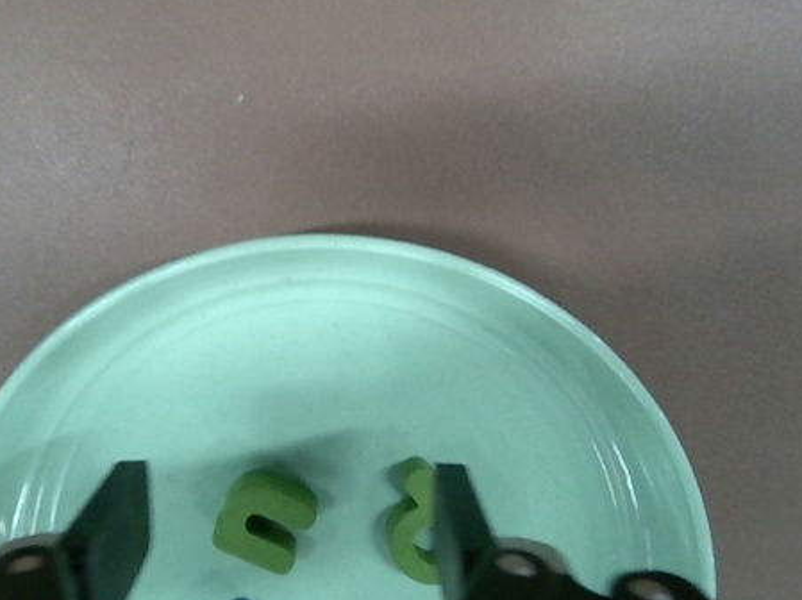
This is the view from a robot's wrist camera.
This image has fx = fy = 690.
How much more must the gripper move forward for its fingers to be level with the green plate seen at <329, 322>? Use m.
About 0.024 m.
